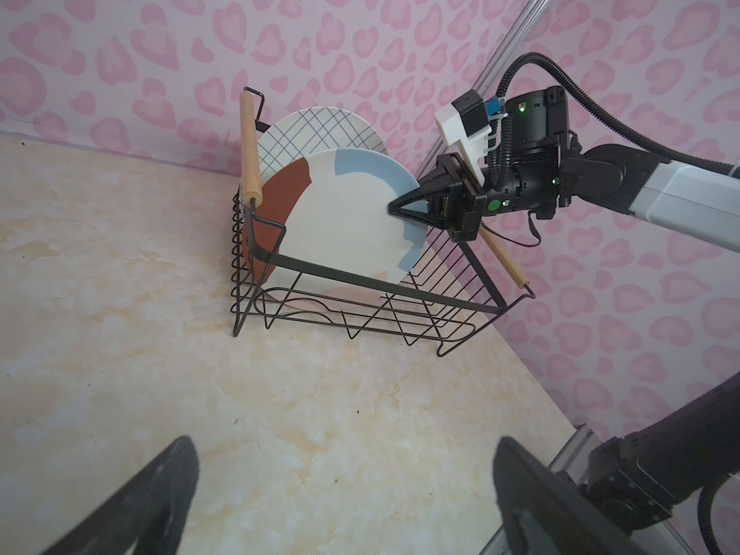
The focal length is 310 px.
Guess how far point (458, 370) is from the lens. Reply in plain English.
It's 24.1 inches away.

what is the distance from camera to point (647, 116) minus the distance to point (77, 493)
Reply in plain English.
About 17.5 inches.

From where the camera is, is point (636, 215) the more distant one compared to point (432, 400)? Reply YES or NO.
NO

Which one is deeper in the image, point (149, 203) or point (650, 252)? Reply in plain English.
Point (650, 252) sits farther back.

